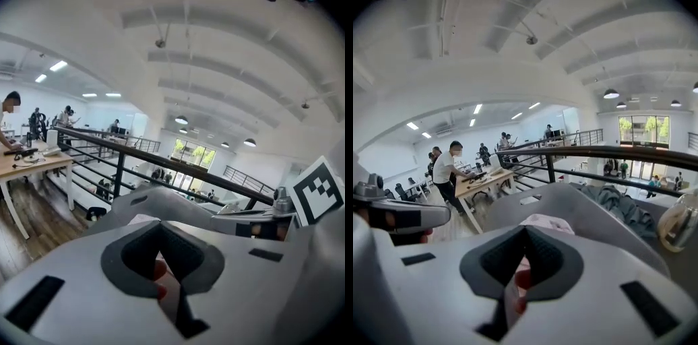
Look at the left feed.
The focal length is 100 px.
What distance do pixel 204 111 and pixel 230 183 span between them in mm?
5365

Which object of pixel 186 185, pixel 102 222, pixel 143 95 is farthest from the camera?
pixel 186 185

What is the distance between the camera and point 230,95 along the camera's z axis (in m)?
3.181

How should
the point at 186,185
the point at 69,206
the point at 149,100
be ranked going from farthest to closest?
the point at 186,185
the point at 149,100
the point at 69,206

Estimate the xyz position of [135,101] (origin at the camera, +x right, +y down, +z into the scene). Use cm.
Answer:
(-117.5, -241.6, 284.6)

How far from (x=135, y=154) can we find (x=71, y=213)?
45.78 inches

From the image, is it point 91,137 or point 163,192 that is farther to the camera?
point 91,137

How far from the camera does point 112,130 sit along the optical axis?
3.524m

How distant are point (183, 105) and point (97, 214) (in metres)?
5.999

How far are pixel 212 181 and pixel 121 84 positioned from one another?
3006 mm

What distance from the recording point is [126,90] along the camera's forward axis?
217.2cm

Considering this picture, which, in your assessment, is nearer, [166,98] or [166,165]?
[166,165]

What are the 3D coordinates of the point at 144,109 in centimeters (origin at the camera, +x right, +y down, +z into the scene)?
(-109.0, -260.7, 365.4)

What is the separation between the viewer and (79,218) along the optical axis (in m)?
0.887

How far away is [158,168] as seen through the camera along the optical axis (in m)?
8.438

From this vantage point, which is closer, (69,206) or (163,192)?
(163,192)

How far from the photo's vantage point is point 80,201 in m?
1.020

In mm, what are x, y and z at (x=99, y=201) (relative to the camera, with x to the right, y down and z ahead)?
(-1016, 423, 1177)

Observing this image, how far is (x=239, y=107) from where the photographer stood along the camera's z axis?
3526 mm

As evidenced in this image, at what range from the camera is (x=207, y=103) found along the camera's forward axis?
4184mm

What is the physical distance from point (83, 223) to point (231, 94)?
5.391m

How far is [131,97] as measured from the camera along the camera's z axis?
8.288 feet

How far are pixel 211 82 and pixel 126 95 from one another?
2.981m
